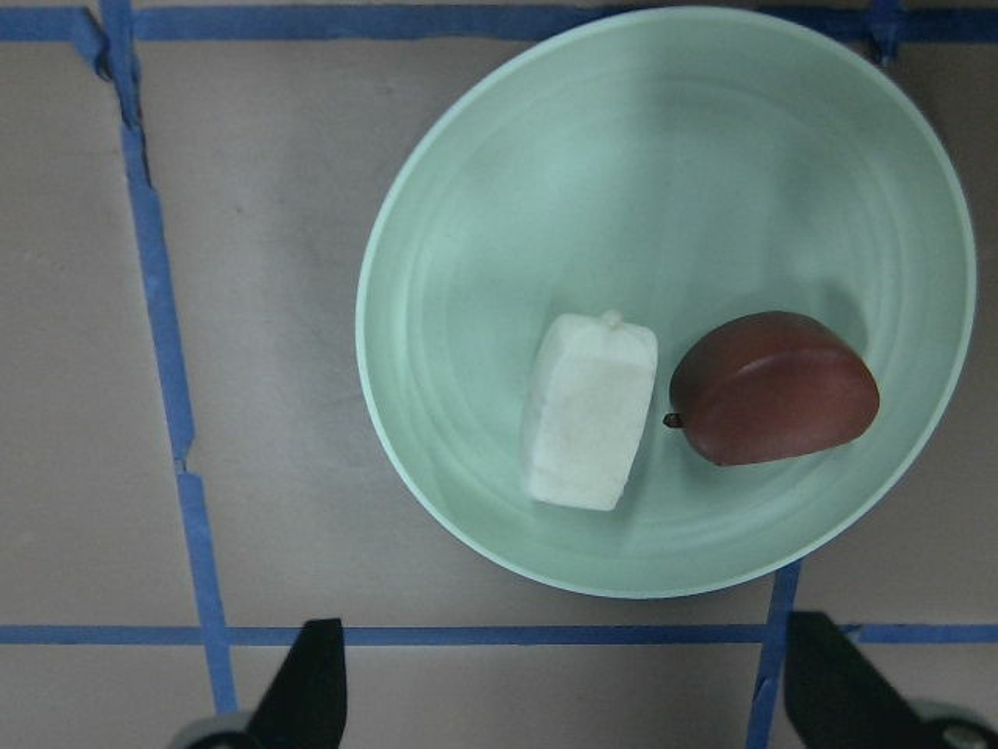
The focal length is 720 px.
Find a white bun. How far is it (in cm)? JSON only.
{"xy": [591, 409], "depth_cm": 22.2}
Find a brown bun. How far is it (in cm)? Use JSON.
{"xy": [775, 389], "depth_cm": 22.7}
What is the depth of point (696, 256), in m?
0.248
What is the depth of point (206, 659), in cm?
31.4
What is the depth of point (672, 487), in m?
0.279
